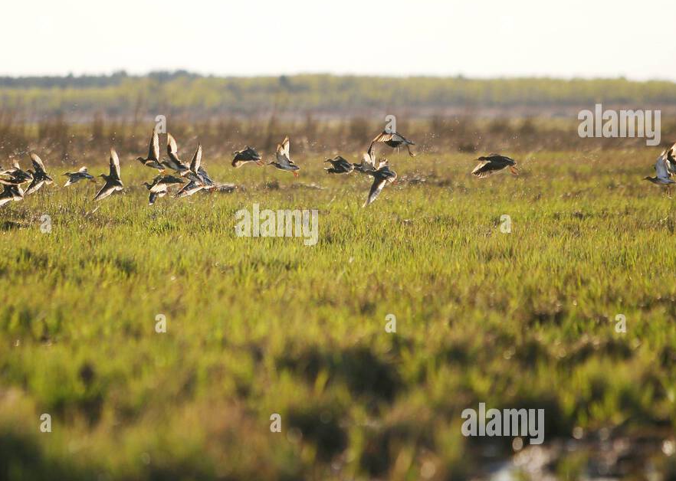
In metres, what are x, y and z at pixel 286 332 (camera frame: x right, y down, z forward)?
(-0.40, 0.70, 7.74)

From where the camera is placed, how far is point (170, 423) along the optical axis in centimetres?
592

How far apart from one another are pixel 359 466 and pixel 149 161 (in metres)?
10.4

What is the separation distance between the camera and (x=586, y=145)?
30.1m

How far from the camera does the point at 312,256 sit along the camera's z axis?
37.9 ft

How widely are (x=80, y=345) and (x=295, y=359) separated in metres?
1.60

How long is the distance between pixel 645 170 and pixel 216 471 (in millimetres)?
19316

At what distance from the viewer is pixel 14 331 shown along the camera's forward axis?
7879 mm

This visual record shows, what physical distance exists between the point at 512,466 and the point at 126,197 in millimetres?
11622

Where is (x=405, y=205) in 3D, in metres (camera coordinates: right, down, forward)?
(1.08, -0.56, 16.45)

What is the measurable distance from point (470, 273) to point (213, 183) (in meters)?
6.14

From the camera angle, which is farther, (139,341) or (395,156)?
(395,156)

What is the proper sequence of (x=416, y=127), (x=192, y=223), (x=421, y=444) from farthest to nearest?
(x=416, y=127)
(x=192, y=223)
(x=421, y=444)

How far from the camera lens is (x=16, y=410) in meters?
5.90

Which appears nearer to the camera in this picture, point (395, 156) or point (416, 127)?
point (395, 156)

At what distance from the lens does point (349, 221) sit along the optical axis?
14568 mm

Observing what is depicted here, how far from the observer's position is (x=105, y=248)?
11.5 metres

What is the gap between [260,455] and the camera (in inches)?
226

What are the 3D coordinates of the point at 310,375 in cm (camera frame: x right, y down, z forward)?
(-19, 96, 721)

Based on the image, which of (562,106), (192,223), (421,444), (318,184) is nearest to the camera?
(421,444)

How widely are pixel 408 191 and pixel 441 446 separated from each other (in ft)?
41.8

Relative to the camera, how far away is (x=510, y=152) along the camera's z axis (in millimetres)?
27932

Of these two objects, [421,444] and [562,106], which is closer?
[421,444]
